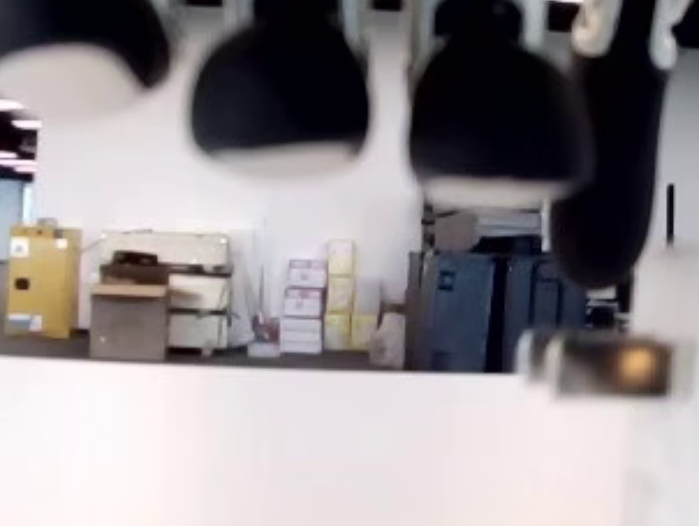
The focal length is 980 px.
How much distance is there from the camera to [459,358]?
191.22 inches

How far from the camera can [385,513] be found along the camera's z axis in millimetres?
218

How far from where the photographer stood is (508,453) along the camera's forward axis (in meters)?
0.291

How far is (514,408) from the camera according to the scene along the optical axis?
0.380m

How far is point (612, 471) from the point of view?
265mm

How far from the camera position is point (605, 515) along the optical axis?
0.713 ft

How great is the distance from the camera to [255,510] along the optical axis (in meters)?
0.216

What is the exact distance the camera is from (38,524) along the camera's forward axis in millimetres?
192
